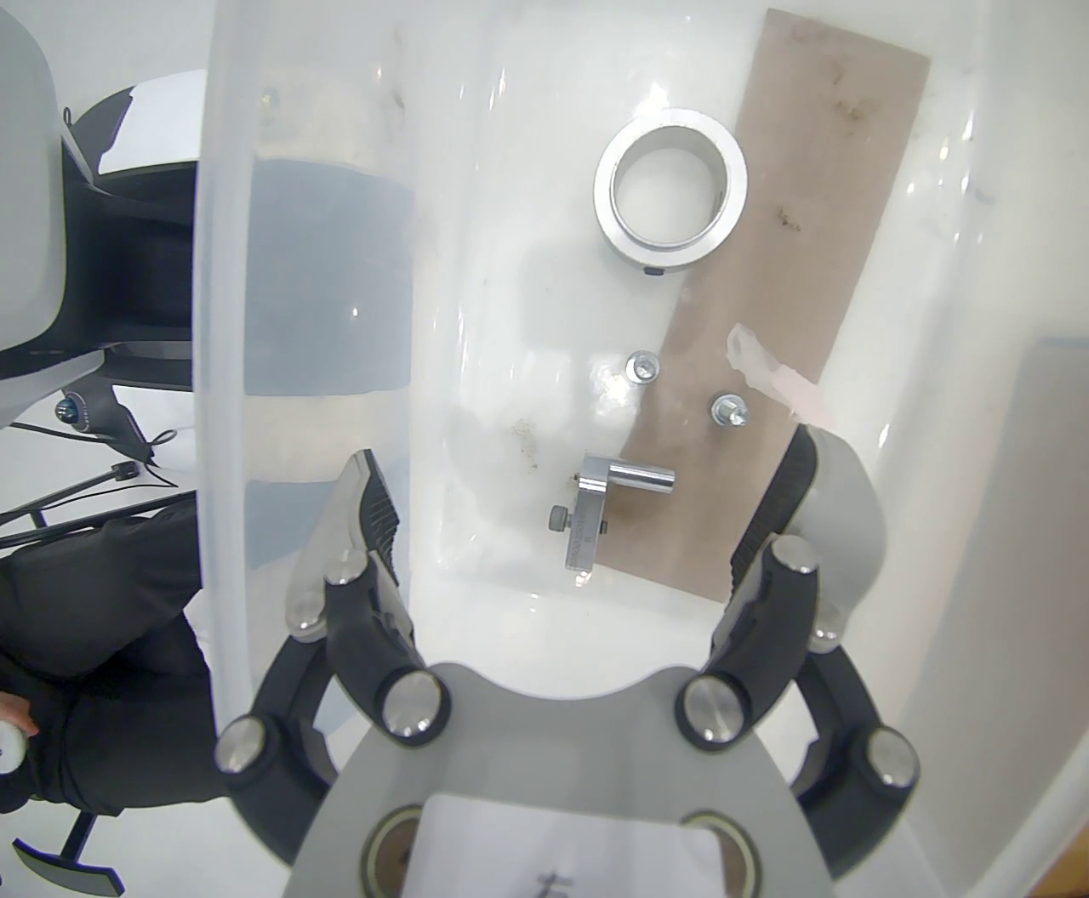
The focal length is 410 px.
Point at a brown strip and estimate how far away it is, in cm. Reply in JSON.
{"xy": [829, 104], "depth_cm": 13.3}
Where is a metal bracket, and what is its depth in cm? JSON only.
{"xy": [599, 472], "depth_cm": 16.0}
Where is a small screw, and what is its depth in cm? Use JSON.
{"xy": [727, 410], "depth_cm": 15.6}
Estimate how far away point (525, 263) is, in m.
0.15
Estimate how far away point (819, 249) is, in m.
0.14
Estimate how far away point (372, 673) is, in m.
0.07
